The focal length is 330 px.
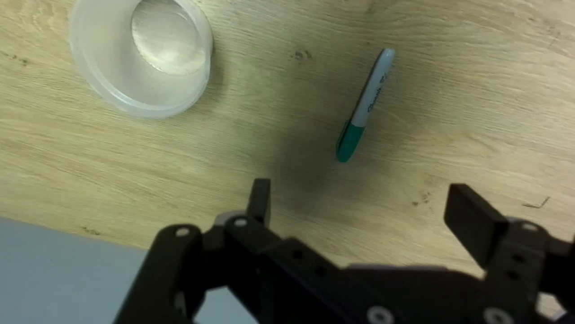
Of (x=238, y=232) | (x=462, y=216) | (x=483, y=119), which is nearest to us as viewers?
(x=238, y=232)

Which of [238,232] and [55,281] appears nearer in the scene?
[238,232]

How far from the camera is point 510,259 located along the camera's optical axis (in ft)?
0.30

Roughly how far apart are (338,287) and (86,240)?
0.54 meters

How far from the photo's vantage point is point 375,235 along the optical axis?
1.603ft

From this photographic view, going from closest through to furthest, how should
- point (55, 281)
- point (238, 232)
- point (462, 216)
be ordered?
point (238, 232), point (462, 216), point (55, 281)

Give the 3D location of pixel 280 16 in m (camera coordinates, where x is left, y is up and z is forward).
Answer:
(0.009, 0.148, 0.335)

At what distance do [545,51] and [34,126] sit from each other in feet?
1.94

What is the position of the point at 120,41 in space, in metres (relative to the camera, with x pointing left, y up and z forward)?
(0.172, 0.123, 0.333)

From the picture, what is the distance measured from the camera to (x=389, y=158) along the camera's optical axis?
41.8 centimetres

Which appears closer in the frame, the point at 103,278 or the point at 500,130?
the point at 500,130

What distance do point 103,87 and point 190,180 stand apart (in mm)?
179

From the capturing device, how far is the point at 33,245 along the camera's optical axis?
47.6 cm

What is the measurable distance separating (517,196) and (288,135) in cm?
31.9

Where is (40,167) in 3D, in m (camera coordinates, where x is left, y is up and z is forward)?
(0.335, -0.005, 0.442)

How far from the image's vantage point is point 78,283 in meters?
0.45

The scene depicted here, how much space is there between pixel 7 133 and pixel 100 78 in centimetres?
22.7

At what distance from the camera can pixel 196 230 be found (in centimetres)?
11.4

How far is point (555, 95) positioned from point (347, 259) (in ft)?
1.12

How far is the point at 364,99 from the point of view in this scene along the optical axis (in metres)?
0.36

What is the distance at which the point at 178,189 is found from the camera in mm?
454

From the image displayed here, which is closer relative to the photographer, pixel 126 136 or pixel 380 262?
pixel 126 136

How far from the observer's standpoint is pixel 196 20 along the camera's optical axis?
28.2 cm
